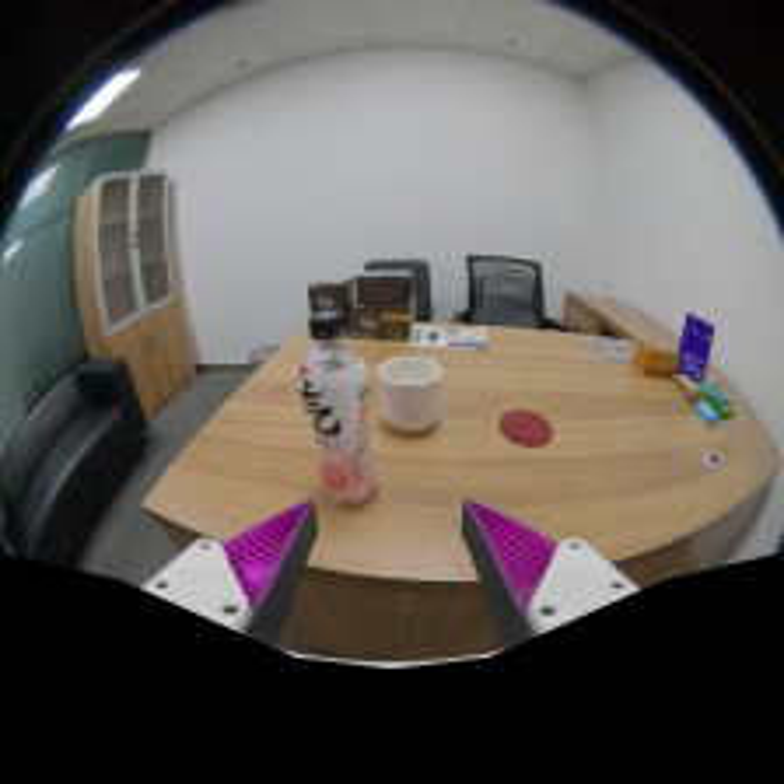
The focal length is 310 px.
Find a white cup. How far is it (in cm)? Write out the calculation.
Pixel: (411, 386)
Opposite edges: (383, 395), (439, 395)
Apparent span = 439 - 383 = 56 px
True span: about 7.5 cm
Distance = focal length * true span / apparent span = 310 * 7.5 / 56 = 41.5 cm
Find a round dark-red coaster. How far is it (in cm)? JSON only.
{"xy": [526, 428], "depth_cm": 43.9}
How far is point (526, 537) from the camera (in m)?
0.109
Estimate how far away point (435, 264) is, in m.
1.801
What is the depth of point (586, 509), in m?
0.296
